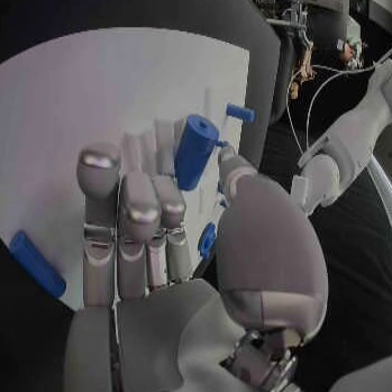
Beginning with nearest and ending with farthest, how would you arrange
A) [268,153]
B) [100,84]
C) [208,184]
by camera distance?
[100,84] → [208,184] → [268,153]

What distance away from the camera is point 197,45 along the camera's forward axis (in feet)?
0.44

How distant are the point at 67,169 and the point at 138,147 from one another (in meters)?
0.06

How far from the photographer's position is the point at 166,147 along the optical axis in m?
0.14

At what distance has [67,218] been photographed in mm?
88

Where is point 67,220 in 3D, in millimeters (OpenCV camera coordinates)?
(-96, 15, 88)

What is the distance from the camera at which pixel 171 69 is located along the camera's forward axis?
12.1 centimetres

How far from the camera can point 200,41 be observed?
13.5 cm

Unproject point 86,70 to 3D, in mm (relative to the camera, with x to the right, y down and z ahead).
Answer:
(-70, -64, 67)

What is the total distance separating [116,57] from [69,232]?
4.36 inches

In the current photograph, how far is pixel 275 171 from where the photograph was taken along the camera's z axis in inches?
57.01

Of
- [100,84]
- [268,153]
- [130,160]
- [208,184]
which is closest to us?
[100,84]

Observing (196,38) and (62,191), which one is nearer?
(62,191)

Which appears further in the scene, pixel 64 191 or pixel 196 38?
pixel 196 38

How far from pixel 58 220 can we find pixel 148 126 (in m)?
0.10

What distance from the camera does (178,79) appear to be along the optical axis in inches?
5.18

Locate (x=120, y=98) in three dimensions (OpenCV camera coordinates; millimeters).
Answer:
(-56, -58, 95)

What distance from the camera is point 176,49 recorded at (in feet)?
0.38

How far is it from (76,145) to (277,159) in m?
1.87

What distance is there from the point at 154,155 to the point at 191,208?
5.00 inches

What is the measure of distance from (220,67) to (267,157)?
1.64 metres

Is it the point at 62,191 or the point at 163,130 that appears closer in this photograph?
the point at 62,191

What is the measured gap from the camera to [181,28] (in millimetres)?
112
